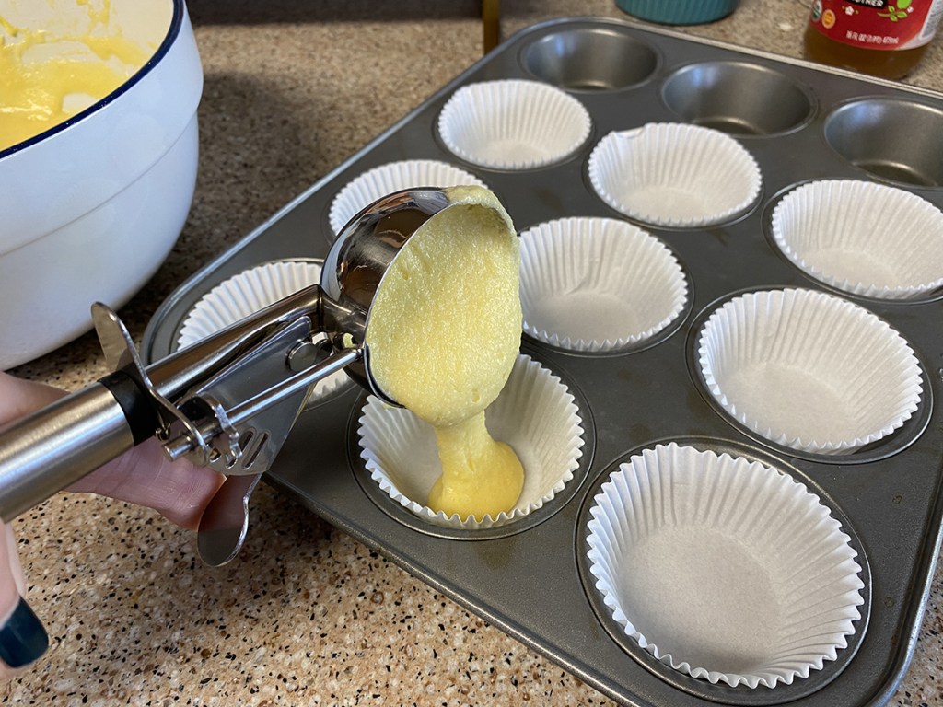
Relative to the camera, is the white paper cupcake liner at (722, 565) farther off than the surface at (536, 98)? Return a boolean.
False
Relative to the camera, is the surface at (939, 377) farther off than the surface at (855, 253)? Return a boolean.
False
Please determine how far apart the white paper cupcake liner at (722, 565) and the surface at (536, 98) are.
18.5 cm or so.
